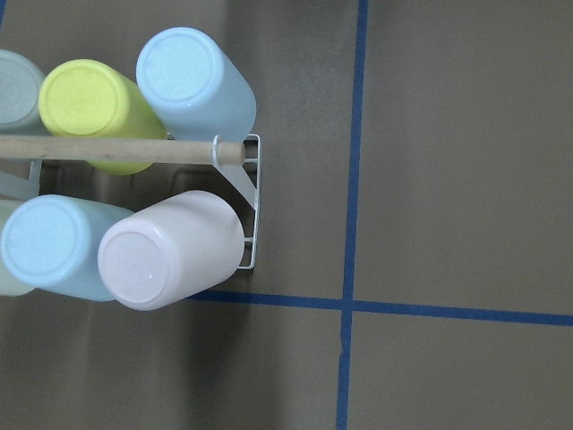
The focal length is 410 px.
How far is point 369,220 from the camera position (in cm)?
40.0

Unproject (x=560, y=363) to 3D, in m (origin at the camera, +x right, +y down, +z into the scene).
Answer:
(0.247, 0.135, 0.372)

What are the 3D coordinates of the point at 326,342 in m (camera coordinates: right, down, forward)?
(0.036, 0.120, 0.385)

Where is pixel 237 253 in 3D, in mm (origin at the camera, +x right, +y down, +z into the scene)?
(-37, 29, 307)

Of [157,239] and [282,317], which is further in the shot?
[282,317]

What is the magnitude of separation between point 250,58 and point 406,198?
215 millimetres

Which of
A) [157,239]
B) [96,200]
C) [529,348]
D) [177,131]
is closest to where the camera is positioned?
[157,239]

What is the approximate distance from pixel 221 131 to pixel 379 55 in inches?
8.63

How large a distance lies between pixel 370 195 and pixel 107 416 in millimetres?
322

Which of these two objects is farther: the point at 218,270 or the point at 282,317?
the point at 282,317

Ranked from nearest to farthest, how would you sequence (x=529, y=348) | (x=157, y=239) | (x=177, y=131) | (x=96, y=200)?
(x=157, y=239)
(x=177, y=131)
(x=529, y=348)
(x=96, y=200)

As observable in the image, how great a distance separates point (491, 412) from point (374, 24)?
1.281 ft

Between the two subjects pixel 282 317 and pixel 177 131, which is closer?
pixel 177 131

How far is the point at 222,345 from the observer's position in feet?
1.276

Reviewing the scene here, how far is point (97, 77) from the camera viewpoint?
0.862ft

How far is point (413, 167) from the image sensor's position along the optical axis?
15.98 inches

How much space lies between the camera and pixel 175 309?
0.396 meters

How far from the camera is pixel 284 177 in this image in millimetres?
411

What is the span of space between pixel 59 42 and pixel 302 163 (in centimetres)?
29.6

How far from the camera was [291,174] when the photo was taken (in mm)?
411

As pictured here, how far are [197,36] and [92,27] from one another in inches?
10.13

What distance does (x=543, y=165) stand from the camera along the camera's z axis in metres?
0.400

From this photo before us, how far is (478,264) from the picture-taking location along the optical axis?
1.275 ft
